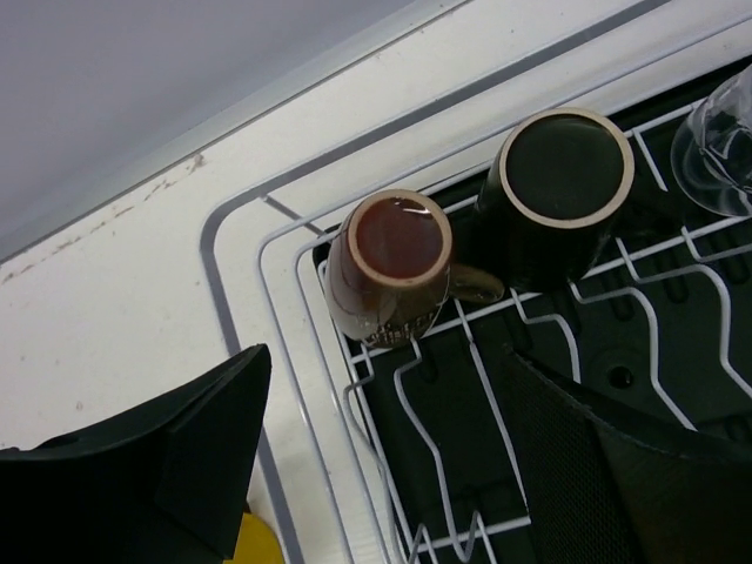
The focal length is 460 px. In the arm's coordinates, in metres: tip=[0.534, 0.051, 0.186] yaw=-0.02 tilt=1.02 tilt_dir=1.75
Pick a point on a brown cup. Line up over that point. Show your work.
Brown cup: pixel (393, 275)
Going straight down, the gripper lands at: (454, 343)
Error right in the image ≈ -0.005 m
Error up in the image ≈ 0.027 m
Image right, in the arm's axes = (cos(yaw), sin(yaw)) = (cos(-0.02), sin(-0.02)) = (1.000, -0.020)
Image up, in the arm's axes = (-sin(yaw), cos(yaw)) = (0.020, 1.000)
Move = error right * image right + error up * image up = -0.005 * (1.000, -0.020) + 0.027 * (0.020, 1.000) = (-0.004, 0.027) m
Target = tip + move = (0.534, 0.051) + (-0.004, 0.027) = (0.530, 0.078) m
Distance to move = sqrt((-0.004)^2 + 0.027^2) = 0.027 m
Lined up already (within 0.02 m)? 0.027 >= 0.02, so no
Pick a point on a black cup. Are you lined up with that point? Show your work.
Black cup: pixel (557, 185)
Going straight down, the gripper lands at: (454, 343)
Error right in the image ≈ 0.058 m
Error up in the image ≈ 0.060 m
Image right, in the arm's axes = (cos(yaw), sin(yaw)) = (cos(-0.02), sin(-0.02)) = (1.000, -0.020)
Image up, in the arm's axes = (-sin(yaw), cos(yaw)) = (0.020, 1.000)
Move = error right * image right + error up * image up = 0.058 * (1.000, -0.020) + 0.060 * (0.020, 1.000) = (0.059, 0.059) m
Target = tip + move = (0.534, 0.051) + (0.059, 0.059) = (0.593, 0.110) m
Distance to move = sqrt(0.059^2 + 0.059^2) = 0.083 m
Lined up (within 0.02 m)? 0.083 >= 0.02, so no
